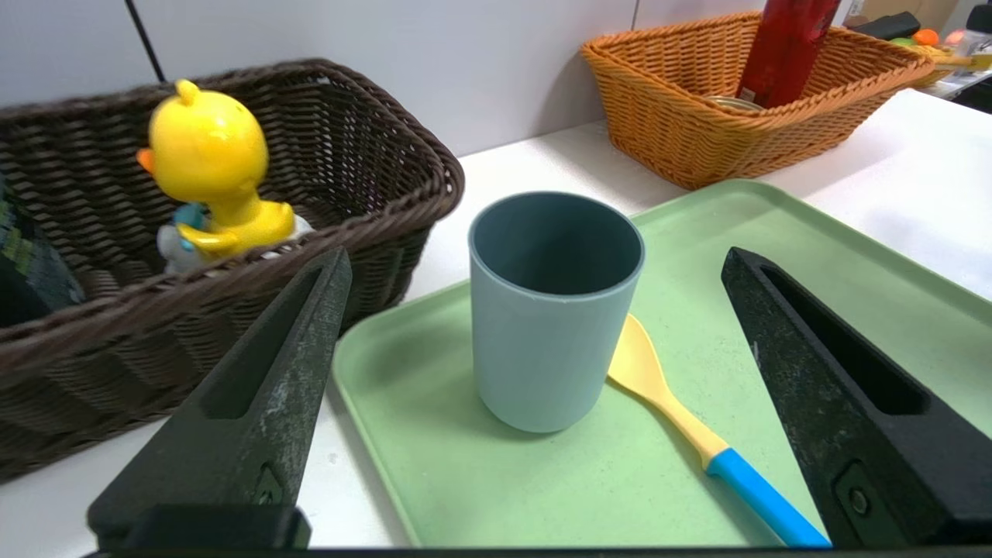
Tip to tip, the grey-blue cup measures about 11.5 cm.
Edge to edge, the grey-blue cup spans 6.4 cm.
